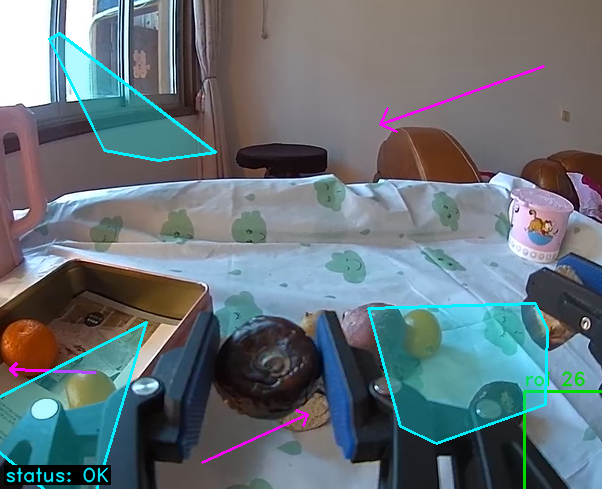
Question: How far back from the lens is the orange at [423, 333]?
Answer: The depth is 23.3 centimeters.

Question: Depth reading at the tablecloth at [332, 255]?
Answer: Around 39.9 centimeters.

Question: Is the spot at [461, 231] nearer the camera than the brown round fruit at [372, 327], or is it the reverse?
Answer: Should be the brown round fruit at [372, 327].

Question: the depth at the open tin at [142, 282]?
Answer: 25.6 centimeters, roughly.

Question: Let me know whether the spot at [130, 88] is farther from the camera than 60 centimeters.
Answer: yes

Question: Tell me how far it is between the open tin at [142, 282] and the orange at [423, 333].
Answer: approx 22.2 centimeters

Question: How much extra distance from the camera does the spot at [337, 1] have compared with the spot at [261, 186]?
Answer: By about 157.7 centimeters.

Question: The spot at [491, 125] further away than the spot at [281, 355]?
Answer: yes

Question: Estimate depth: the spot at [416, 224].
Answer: It's 45.0 centimeters away.

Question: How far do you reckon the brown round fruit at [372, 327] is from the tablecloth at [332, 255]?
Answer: Looks like 18.7 centimeters.

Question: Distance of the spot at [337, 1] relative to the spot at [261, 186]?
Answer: Approximately 233.5 centimeters.

